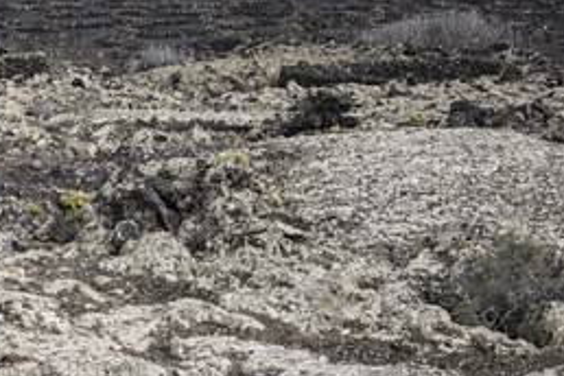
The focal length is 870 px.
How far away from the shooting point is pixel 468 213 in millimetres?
6925

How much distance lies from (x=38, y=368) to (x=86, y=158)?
515cm

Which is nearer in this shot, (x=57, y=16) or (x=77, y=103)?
(x=77, y=103)

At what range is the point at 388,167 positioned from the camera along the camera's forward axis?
7842 mm

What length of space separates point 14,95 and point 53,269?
20.1 ft

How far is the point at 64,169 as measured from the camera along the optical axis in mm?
8581

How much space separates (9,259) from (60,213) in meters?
1.22

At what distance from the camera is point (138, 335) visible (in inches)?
187

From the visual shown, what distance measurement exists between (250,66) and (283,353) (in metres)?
10.7

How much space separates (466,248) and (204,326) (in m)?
2.12

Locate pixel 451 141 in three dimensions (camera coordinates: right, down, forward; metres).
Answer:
(1.54, -0.42, 8.56)

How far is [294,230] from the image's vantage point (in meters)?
6.51

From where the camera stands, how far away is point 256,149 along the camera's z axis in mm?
8810

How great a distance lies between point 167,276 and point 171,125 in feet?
16.1

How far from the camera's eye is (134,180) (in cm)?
685

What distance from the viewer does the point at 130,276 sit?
5662 millimetres

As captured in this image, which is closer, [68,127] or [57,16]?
[68,127]

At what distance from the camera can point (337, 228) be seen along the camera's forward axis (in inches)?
266

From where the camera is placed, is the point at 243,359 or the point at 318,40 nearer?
the point at 243,359

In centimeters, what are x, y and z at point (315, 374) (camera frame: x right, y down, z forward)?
(17, 98, 458)

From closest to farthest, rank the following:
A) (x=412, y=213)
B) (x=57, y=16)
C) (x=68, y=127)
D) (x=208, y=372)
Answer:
(x=208, y=372) → (x=412, y=213) → (x=68, y=127) → (x=57, y=16)

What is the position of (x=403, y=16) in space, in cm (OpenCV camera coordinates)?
(288, -417, 2255)

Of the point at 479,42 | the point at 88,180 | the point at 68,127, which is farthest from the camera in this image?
the point at 479,42
